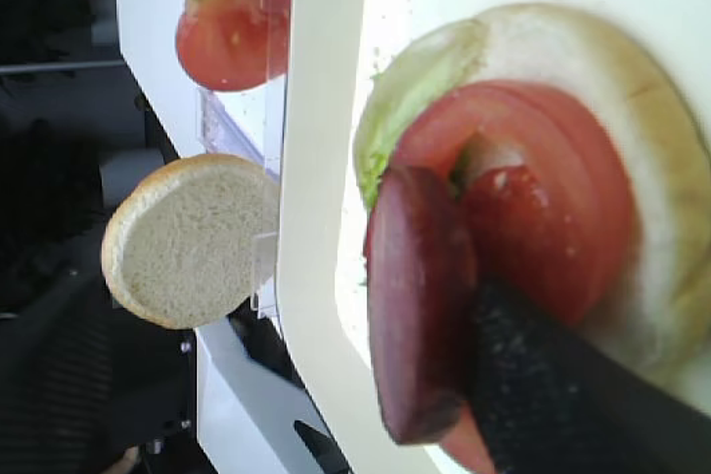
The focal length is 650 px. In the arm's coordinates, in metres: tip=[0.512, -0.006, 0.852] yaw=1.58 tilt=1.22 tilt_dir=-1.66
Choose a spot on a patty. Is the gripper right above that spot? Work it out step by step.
Patty: pixel (417, 311)
Where the gripper would land: (395, 304)
Offset right in the picture ≈ 0.009 m
Offset up in the picture ≈ 0.003 m
Picture right, in the arm's axes = (cos(yaw), sin(yaw)) = (cos(1.58), sin(1.58)) = (-0.009, 1.000)
Picture up, in the arm's axes = (-sin(yaw), cos(yaw)) = (-1.000, -0.009)
Move = offset right × picture right + offset up × picture up = 0.009 × (-0.009, 1.000) + 0.003 × (-1.000, -0.009) = (-0.003, 0.009) m
Target = tip + move = (0.512, -0.006) + (-0.003, 0.009) = (0.509, 0.003) m
Distance to move = √((-0.003)² + 0.009²) = 0.009 m
Lined up (within 0.02 m)? 0.009 < 0.02, so yes
